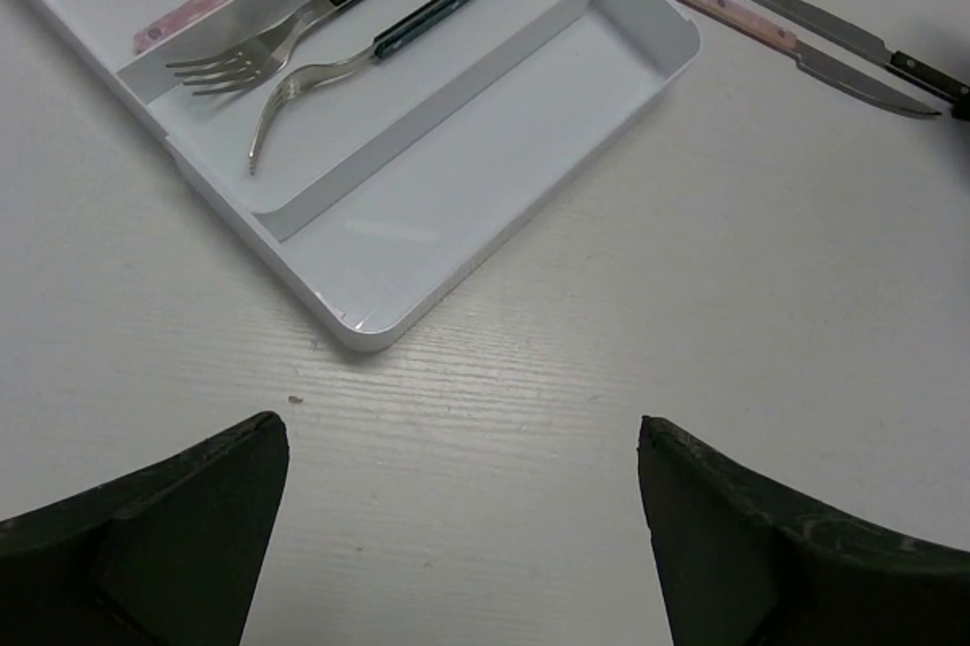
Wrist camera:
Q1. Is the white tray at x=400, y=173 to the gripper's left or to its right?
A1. left

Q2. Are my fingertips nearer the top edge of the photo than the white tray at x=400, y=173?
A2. no

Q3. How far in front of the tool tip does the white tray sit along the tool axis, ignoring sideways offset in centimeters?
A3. 21.7

